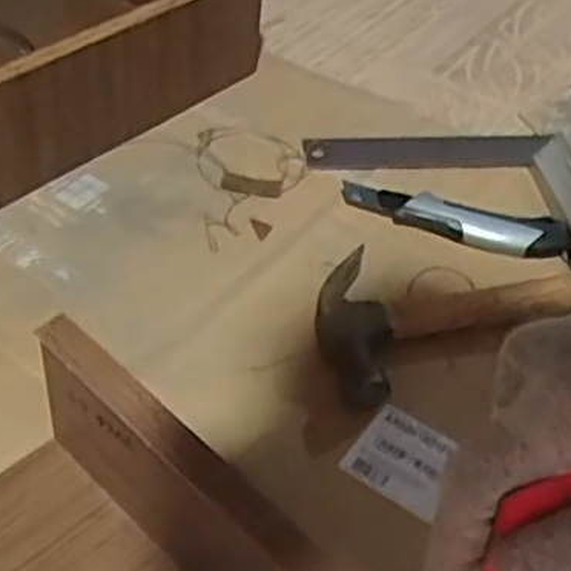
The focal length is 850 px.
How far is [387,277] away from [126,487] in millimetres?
303

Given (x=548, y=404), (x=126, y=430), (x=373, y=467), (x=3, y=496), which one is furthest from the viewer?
(x=373, y=467)

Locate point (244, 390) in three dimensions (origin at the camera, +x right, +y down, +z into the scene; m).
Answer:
(-0.028, 0.073, 0.590)

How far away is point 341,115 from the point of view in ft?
2.743

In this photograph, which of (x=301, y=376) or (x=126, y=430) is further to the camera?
(x=301, y=376)

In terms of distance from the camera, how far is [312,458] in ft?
1.850

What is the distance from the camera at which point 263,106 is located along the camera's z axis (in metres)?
0.839

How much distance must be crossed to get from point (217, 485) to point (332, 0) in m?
0.754

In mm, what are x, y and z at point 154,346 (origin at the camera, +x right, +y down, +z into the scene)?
(-94, 43, 605)

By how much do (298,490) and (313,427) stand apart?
4.8 cm

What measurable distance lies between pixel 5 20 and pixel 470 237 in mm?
538

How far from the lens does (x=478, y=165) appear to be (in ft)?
2.615

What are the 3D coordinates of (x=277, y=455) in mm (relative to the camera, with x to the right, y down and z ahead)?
(-6, 111, 562)

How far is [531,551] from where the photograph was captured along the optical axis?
0.243m

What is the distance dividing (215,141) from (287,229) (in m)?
0.130

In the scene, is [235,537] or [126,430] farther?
[126,430]

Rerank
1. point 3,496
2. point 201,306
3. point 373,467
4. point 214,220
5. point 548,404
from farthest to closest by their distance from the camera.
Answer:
1. point 214,220
2. point 201,306
3. point 373,467
4. point 3,496
5. point 548,404

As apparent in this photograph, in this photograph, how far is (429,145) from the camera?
81.1 cm

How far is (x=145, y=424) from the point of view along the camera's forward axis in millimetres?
419

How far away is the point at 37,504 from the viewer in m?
0.485

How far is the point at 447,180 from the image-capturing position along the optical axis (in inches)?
30.76

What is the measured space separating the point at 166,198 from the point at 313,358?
0.682 feet

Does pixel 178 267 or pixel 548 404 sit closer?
pixel 548 404
